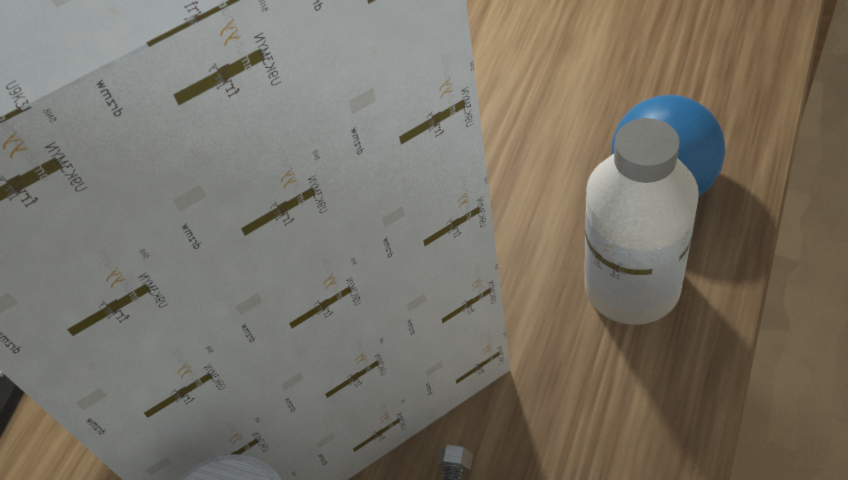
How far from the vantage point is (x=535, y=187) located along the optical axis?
58.2 centimetres

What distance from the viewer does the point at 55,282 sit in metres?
0.276

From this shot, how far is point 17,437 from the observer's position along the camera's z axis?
0.526 meters

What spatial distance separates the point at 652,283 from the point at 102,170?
0.312m

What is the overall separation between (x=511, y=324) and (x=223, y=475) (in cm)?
22.2

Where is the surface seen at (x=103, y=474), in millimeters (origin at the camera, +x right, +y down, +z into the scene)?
(-180, 132, 505)

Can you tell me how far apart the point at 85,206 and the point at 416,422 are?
0.264 meters

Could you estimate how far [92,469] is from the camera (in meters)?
0.508

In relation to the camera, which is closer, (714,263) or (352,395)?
(352,395)

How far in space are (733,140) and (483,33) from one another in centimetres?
20.2

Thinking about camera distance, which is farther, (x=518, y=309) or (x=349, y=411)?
(x=518, y=309)

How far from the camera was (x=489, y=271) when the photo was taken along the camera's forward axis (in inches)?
16.58

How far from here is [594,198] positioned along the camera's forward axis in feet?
1.496

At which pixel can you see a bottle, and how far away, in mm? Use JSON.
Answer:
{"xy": [639, 224], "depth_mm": 442}

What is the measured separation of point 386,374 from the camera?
1.414ft

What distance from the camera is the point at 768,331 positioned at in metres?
1.224

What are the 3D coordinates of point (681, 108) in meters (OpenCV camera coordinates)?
(0.148, -0.076, 0.517)

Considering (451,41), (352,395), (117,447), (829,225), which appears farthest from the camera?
(829,225)
